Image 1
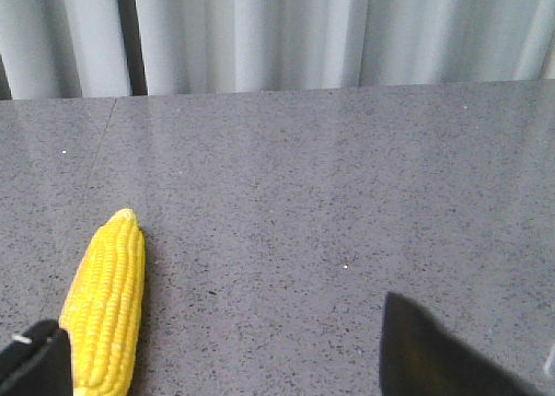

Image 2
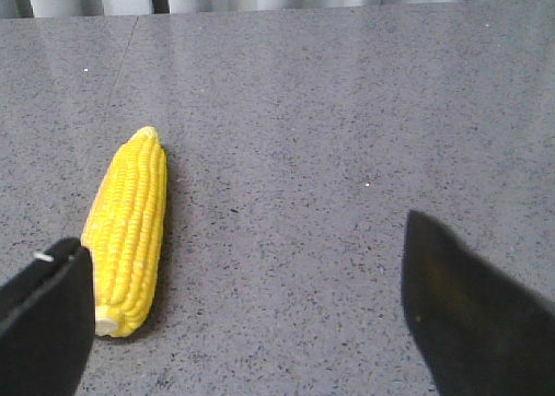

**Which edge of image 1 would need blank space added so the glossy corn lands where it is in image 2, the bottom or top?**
bottom

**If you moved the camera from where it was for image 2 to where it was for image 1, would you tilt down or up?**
up

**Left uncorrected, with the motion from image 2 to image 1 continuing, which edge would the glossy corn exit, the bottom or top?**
bottom

